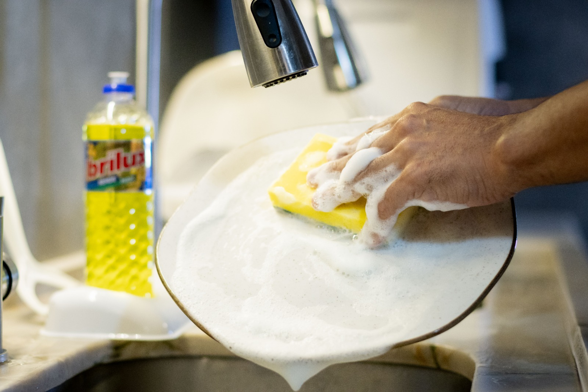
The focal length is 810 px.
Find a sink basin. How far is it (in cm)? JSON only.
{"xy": [255, 377], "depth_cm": 68.2}
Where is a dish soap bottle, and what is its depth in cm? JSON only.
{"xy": [120, 192], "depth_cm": 72.2}
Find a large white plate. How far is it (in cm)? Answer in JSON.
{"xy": [429, 285], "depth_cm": 57.7}
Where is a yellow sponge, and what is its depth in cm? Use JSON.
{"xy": [303, 193], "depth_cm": 64.4}
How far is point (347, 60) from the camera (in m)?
0.850
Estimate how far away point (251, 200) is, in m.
0.679
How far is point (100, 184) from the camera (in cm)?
71.3
